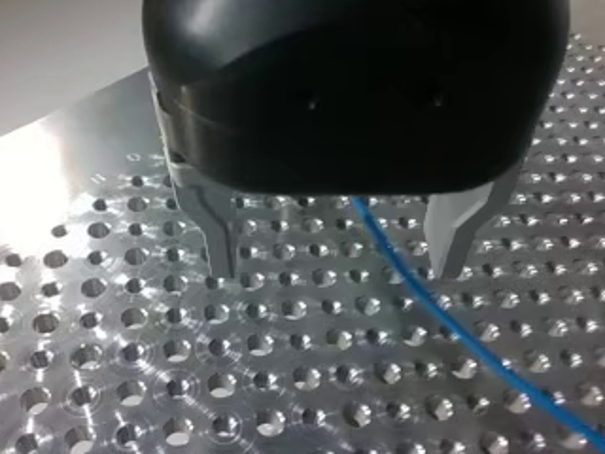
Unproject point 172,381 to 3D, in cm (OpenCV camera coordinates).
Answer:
(-4.2, 5.0, 18.6)

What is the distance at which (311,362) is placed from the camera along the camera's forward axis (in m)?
0.197

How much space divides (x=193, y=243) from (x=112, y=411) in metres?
0.074

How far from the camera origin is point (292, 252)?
0.230m

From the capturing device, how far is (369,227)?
24.5 cm

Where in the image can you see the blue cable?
(441, 316)

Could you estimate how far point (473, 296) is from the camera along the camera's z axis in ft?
0.745

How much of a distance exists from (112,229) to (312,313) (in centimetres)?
8.6

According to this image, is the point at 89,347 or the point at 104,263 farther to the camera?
the point at 104,263

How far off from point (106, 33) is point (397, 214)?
197 millimetres

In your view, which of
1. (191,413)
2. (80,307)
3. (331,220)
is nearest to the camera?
(191,413)

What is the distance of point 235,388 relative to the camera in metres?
0.187

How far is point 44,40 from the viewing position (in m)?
0.312

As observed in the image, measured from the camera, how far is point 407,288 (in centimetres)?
22.5

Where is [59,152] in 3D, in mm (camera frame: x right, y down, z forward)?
(-106, -33, 251)

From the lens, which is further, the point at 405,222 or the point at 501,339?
the point at 405,222

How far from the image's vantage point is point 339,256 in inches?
9.13

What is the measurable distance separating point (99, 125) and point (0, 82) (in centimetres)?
6.0
